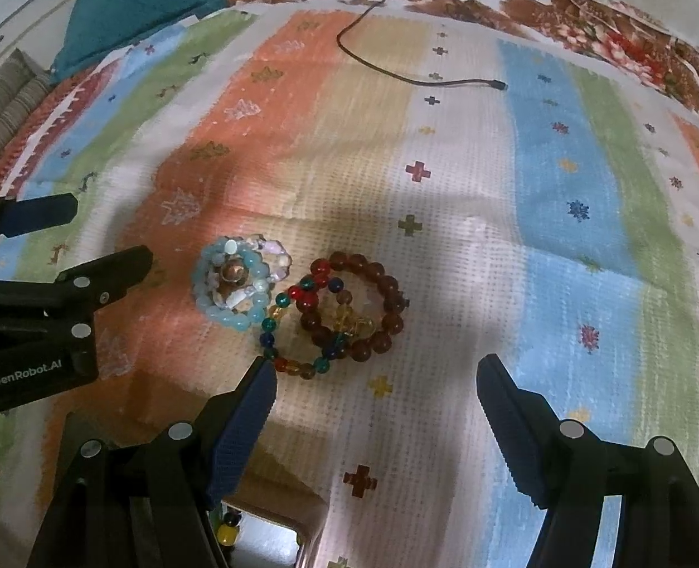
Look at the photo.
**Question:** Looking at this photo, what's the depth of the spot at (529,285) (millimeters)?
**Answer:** Approx. 205 millimeters

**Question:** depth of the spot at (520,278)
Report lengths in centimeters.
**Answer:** Approx. 20.7 centimeters

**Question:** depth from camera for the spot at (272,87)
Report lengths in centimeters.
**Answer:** Approx. 32.0 centimeters

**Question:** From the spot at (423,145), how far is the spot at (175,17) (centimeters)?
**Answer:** Approx. 58.3 centimeters

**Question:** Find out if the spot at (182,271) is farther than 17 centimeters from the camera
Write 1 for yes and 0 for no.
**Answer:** 1

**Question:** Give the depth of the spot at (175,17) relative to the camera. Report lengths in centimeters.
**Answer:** Approx. 44.0 centimeters

